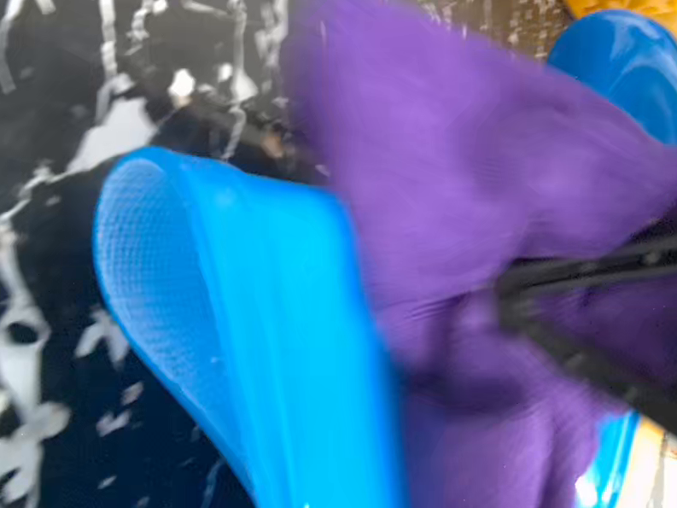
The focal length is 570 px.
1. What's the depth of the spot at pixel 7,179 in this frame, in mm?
106 millimeters
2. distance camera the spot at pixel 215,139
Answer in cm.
14.8 centimeters
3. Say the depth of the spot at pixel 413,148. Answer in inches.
5.1 inches
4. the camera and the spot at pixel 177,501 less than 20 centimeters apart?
yes
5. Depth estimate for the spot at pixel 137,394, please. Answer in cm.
13.1 centimeters
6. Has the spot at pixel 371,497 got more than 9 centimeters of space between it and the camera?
yes
